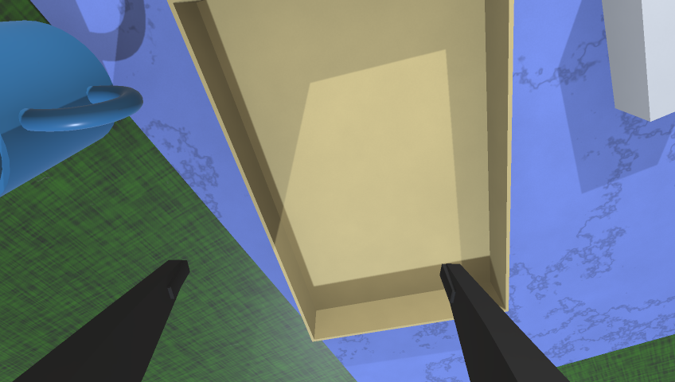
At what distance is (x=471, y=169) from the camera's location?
0.757ft

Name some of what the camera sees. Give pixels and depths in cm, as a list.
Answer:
- block [641, 56]: 17.4 cm
- mug [52, 82]: 16.4 cm
- tray [367, 146]: 22.2 cm

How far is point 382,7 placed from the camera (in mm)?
183

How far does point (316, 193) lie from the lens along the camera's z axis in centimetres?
24.0

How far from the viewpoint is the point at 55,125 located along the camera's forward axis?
0.476ft

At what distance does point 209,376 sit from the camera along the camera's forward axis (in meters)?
0.355

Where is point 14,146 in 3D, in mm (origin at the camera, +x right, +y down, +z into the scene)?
(-139, -19, 144)

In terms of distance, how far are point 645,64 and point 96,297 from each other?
42.5 centimetres

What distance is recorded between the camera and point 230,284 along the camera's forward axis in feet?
0.952

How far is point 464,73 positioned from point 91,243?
302 millimetres

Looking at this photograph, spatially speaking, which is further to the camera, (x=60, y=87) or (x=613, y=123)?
(x=613, y=123)

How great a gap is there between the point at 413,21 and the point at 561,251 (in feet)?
0.708

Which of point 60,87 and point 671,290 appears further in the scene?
point 671,290

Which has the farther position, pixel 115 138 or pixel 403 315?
pixel 403 315

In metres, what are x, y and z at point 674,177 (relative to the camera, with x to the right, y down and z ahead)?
(0.238, -0.010, 0.237)

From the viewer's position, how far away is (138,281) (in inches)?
11.35

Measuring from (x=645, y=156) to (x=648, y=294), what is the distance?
0.146 meters

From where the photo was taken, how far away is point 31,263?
0.914 feet
